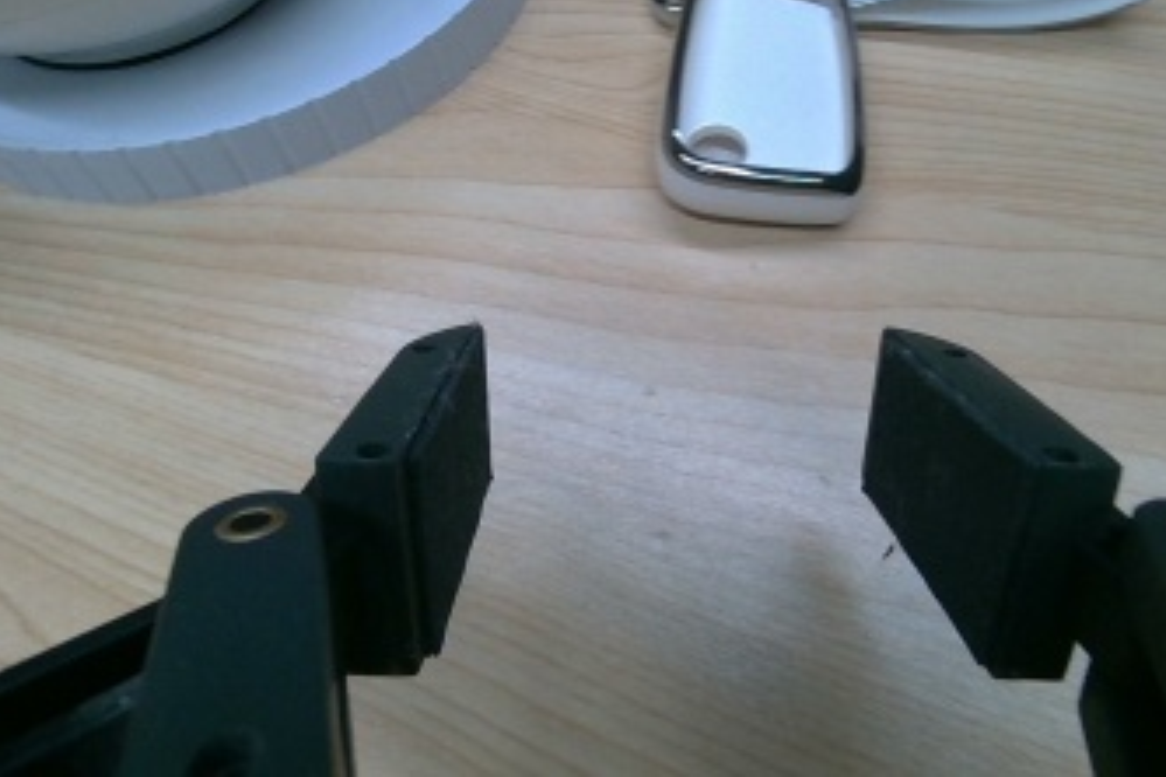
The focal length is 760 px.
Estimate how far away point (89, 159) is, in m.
0.161
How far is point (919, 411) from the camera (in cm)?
8.6
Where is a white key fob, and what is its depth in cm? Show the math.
Pixel: (761, 131)
Opposite edges: (670, 80), (858, 97)
Size in the image = √((858 - 670)² + (97 - 80)²) = 189 px
Real size ≈ 3.9 cm
Distance from the camera = focal length × real size / size in the image = 760 × 3.9 / 189 = 15.7 cm
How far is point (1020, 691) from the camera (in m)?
0.110
